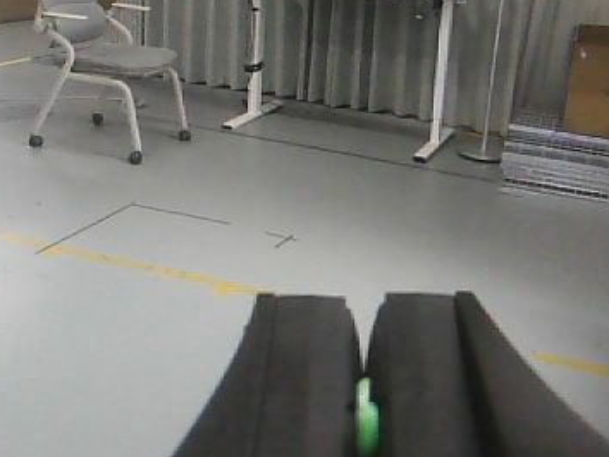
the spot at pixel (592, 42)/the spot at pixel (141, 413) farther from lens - The spot at pixel (592, 42)
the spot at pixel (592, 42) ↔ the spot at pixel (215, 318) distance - 227cm
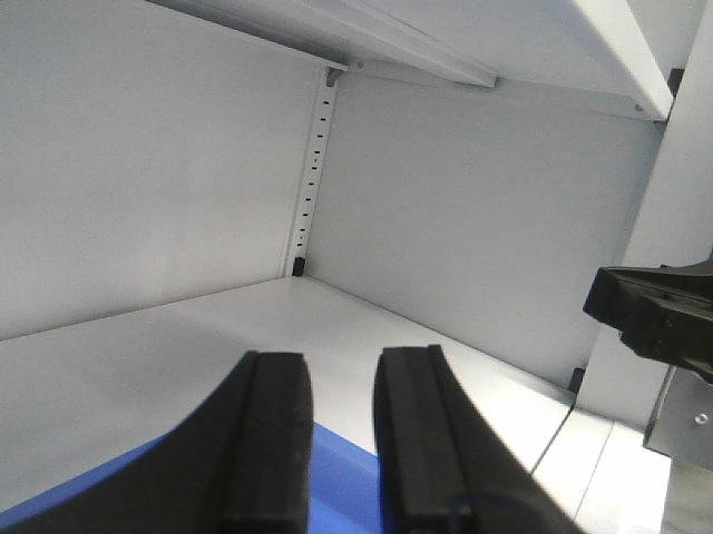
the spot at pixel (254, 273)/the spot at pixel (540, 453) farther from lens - The spot at pixel (254, 273)
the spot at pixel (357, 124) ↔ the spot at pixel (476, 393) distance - 33cm
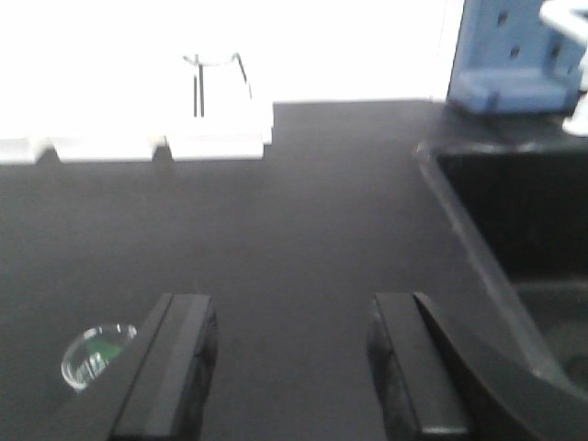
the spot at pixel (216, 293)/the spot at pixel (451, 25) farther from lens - The spot at pixel (451, 25)
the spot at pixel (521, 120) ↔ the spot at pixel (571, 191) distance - 13cm
